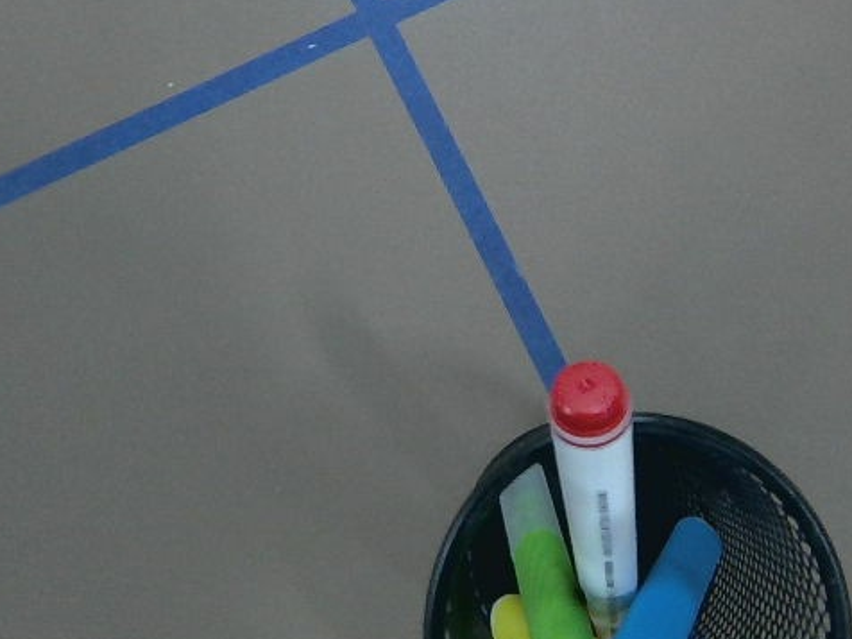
The width across the red cap at <589, 400> works out to 1.4cm.
As far as I can tell, the green highlighter at <552, 604> is 20.2cm from the camera.
For the red cap at <589, 400> versus the blue pen at <650, 621>, the deeper object is the blue pen.
For the yellow highlighter at <512, 629> versus the cup at <802, 530>, closer to the camera is the cup.
